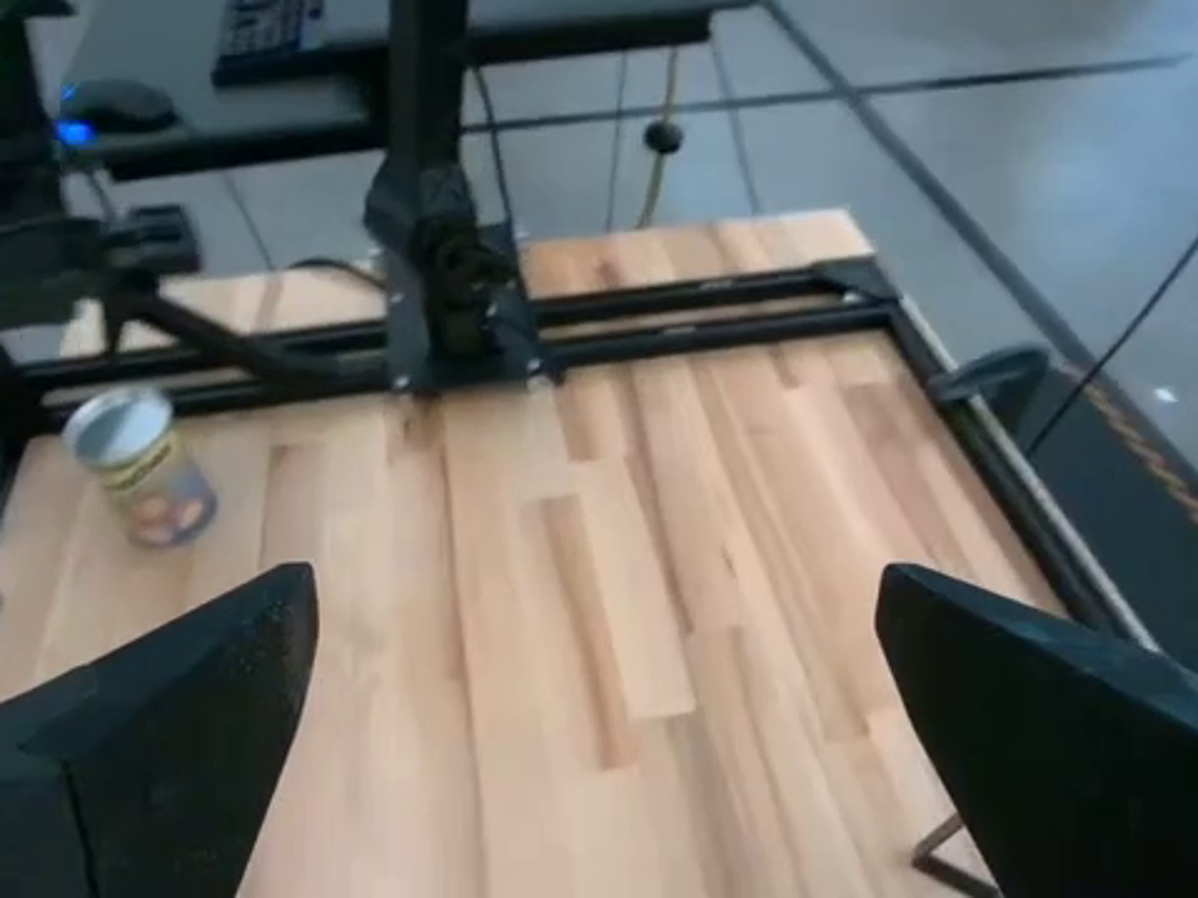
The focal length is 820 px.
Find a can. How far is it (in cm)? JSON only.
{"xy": [121, 435], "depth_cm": 52.8}
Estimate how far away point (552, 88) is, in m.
2.915
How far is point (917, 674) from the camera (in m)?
0.099
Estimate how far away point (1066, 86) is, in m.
2.829
